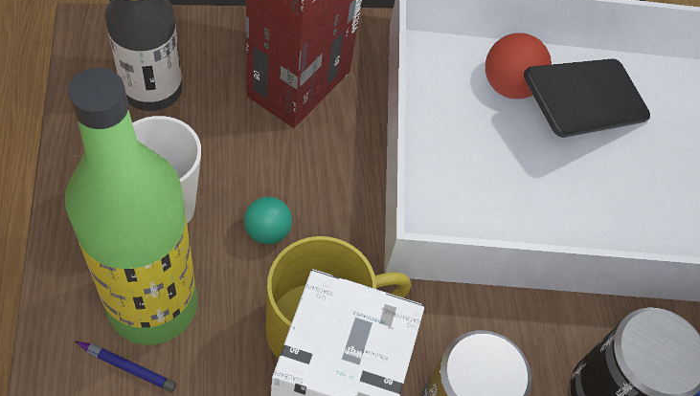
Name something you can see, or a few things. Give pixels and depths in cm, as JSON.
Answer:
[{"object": "box", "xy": [343, 357], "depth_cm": 49.5}, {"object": "can", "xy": [640, 371], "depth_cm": 61.5}, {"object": "pen", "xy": [128, 366], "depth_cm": 68.0}, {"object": "phone", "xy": [586, 96], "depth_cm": 82.1}]

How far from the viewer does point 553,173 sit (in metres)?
0.83

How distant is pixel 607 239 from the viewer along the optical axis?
2.606 ft

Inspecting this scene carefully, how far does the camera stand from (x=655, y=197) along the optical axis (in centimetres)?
82.4

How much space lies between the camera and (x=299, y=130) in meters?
0.82

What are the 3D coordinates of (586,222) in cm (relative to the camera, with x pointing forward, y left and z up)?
(80.2, -22.8, -2.3)

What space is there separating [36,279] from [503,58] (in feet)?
1.57

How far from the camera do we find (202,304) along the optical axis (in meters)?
0.72

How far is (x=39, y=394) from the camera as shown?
26.41 inches

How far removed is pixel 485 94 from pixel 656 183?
0.636 feet

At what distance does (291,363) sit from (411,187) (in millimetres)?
343

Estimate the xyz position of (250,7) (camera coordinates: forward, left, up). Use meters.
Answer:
(0.723, 0.086, 0.165)

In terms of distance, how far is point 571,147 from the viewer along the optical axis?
844 mm

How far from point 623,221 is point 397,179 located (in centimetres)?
24.4

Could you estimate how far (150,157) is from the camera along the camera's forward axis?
53.2 centimetres

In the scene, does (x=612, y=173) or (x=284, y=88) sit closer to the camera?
(x=284, y=88)
